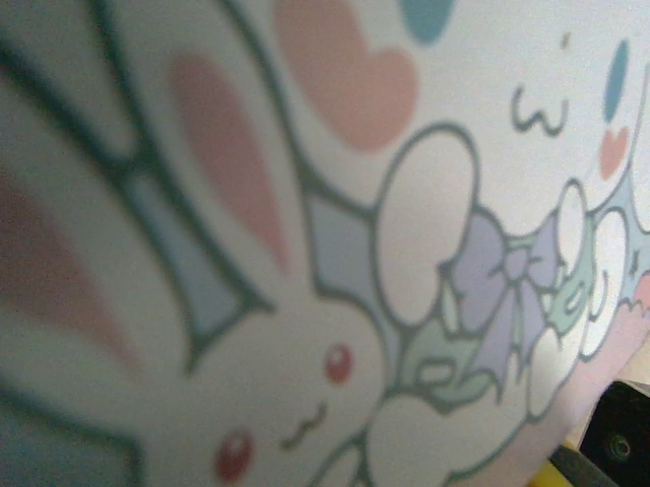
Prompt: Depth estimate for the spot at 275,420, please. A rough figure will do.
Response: 4 cm

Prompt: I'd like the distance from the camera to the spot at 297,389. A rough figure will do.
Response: 4 cm

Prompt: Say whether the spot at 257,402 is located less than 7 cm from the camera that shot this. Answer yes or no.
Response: yes

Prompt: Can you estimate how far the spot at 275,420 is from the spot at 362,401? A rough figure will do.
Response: 1 cm

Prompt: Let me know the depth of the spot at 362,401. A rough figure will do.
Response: 4 cm

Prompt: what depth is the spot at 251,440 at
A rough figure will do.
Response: 4 cm

